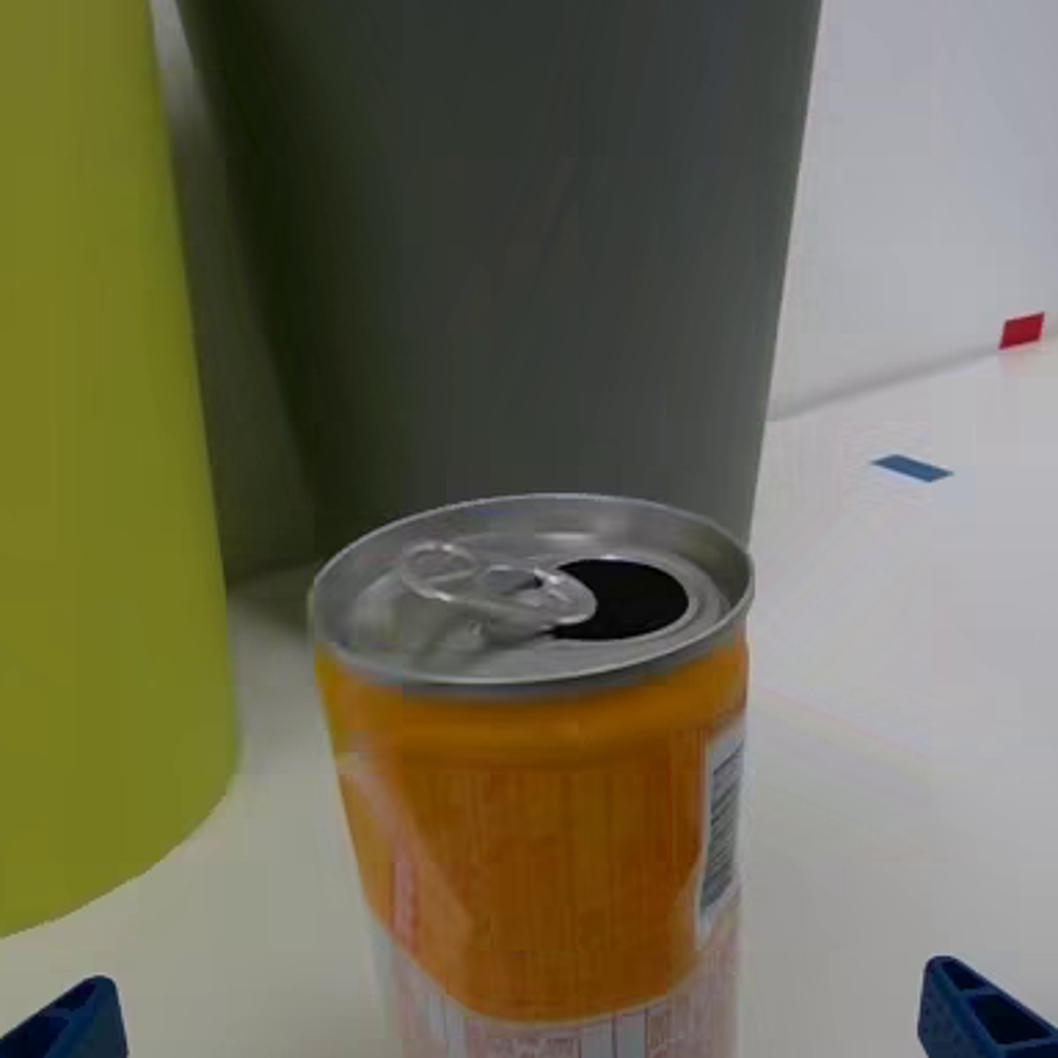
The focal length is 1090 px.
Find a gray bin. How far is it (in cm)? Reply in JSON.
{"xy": [524, 191], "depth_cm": 27.7}
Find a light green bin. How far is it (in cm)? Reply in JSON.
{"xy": [9, 381], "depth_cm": 22.0}
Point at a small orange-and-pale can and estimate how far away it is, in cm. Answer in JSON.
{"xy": [552, 932], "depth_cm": 12.0}
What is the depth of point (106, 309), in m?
0.24
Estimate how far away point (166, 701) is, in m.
0.29
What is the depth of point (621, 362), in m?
0.31
